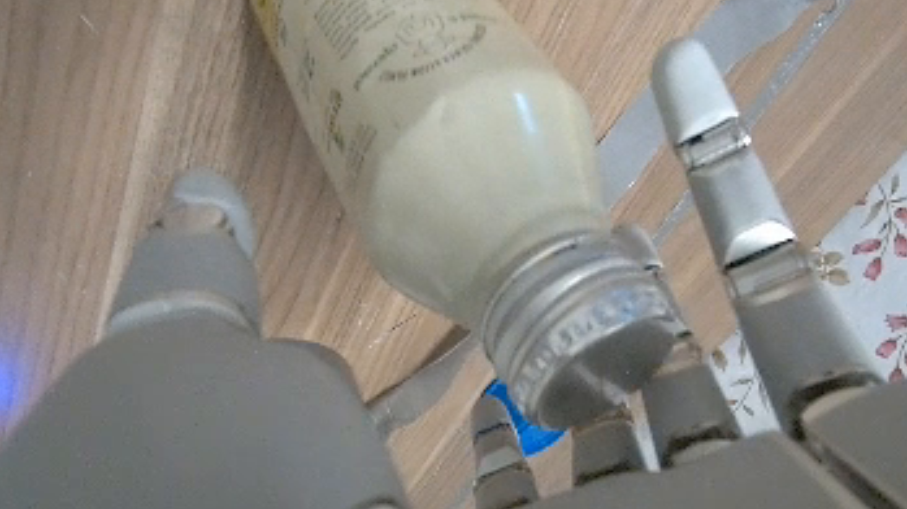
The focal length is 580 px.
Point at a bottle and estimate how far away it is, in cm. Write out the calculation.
Location: (443, 112)
Edges: (343, 204), (569, 87)
Apparent size = sqrt((569 - 343)^2 + (204 - 87)^2) = 254 px
Real size: about 6.0 cm
Depth = focal length * real size / apparent size = 580 * 6.0 / 254 = 13.7 cm
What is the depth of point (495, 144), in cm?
12.5
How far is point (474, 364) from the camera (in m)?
0.461
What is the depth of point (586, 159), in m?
0.132
